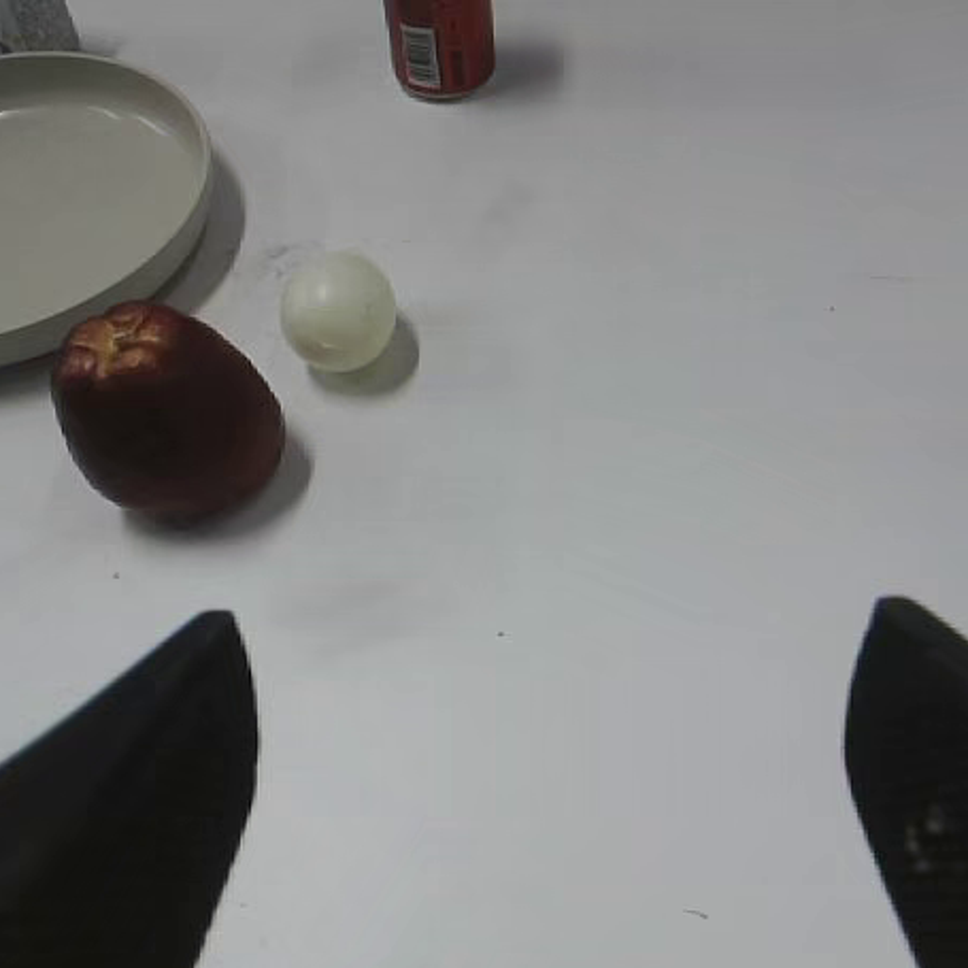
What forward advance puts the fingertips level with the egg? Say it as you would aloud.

Thirty centimetres.

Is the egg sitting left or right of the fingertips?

Left.

